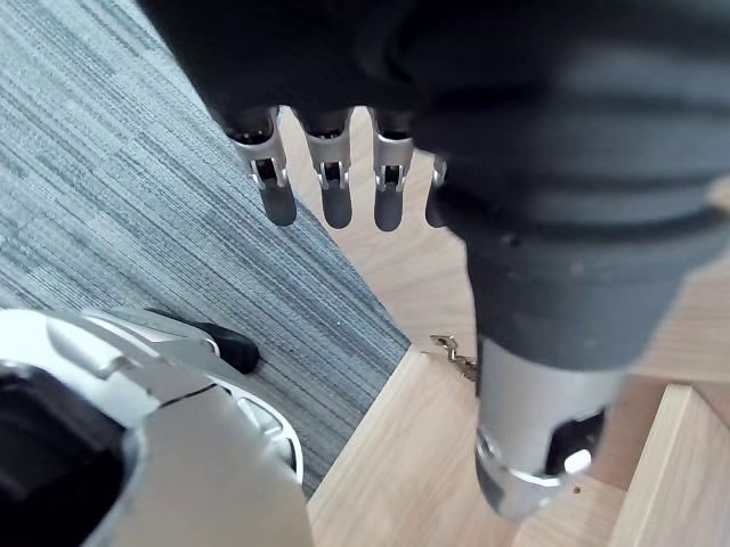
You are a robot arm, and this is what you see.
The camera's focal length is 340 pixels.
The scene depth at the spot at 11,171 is 48.1 cm.
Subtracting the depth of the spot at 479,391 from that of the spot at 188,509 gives 3.6 cm.
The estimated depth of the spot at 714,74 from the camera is 3.7 cm.
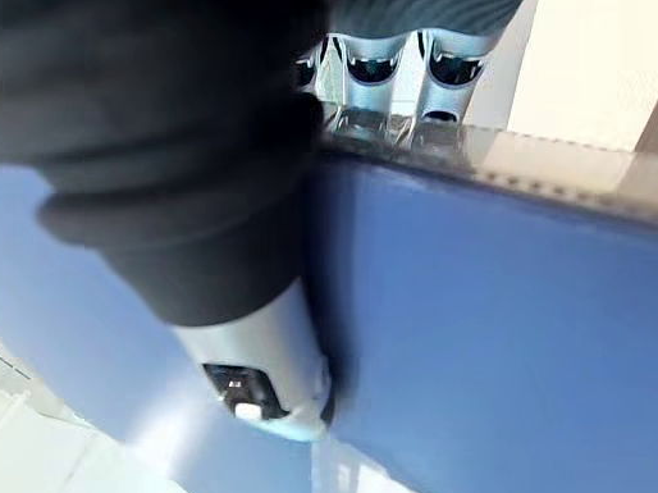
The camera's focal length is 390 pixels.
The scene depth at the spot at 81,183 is 5.8 cm.
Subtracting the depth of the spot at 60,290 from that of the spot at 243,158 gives -8.7 cm.
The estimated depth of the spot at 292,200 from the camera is 7.2 cm.
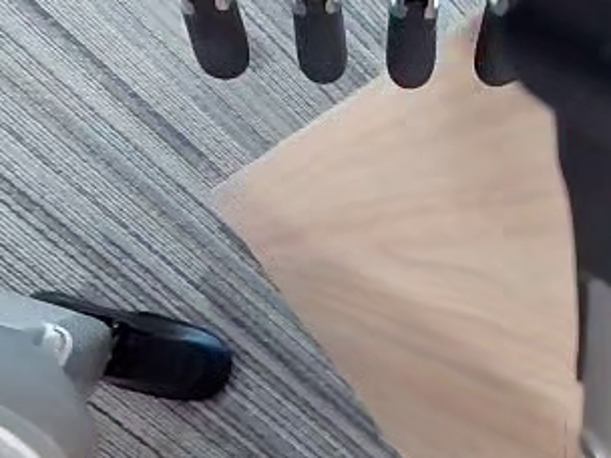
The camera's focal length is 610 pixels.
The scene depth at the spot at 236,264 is 62.6 cm.
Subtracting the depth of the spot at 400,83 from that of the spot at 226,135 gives 46.2 cm.
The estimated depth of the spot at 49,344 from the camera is 39.8 cm.
